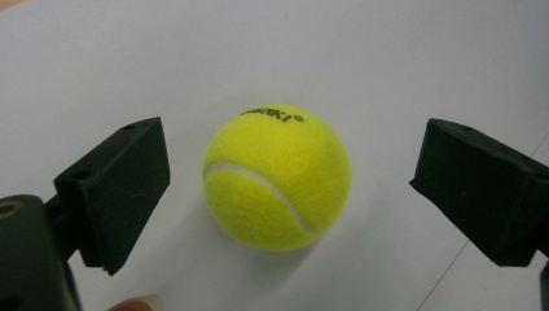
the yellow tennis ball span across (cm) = 6.0
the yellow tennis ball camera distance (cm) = 9.9
